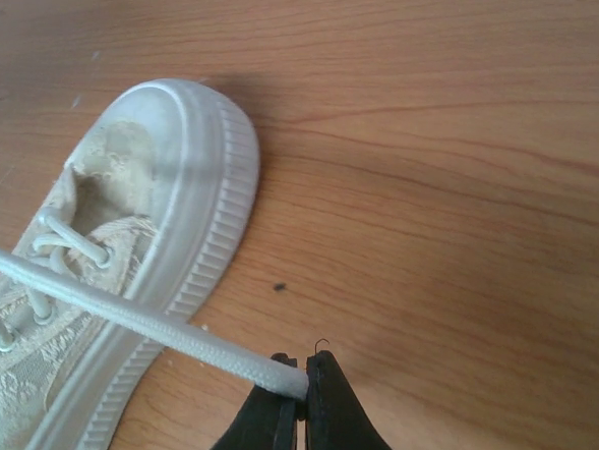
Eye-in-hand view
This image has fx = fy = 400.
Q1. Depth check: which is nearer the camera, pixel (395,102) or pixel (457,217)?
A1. pixel (457,217)

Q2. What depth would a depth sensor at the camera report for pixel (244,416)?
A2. 61 mm

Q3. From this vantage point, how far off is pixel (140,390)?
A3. 195 mm

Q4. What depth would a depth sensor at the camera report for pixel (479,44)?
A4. 167 mm

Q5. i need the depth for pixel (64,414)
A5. 163 mm

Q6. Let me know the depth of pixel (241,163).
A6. 178 mm

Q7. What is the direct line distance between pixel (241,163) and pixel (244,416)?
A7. 131 mm

